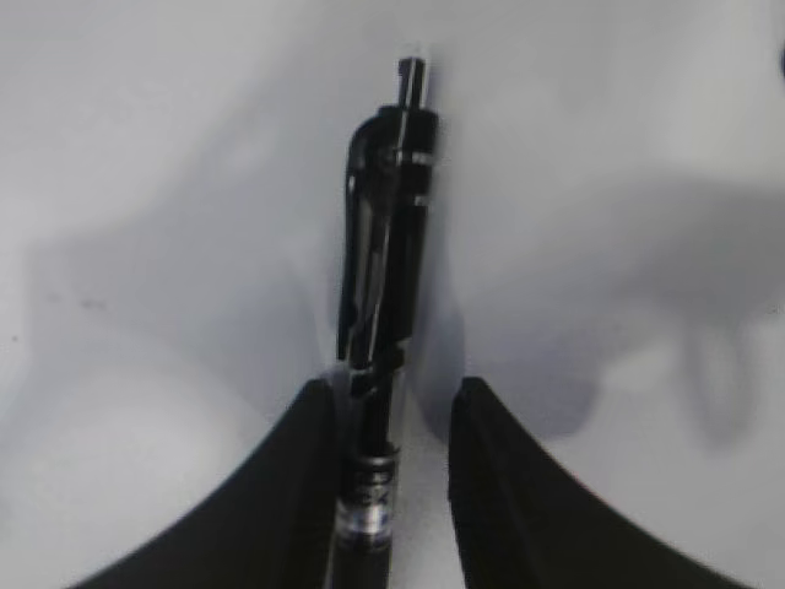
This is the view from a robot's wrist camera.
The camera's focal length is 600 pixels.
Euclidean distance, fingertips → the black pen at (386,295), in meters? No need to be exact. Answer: 0.02
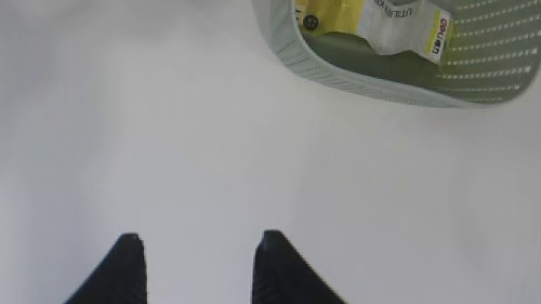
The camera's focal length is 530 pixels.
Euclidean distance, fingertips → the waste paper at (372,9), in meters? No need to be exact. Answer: 0.29
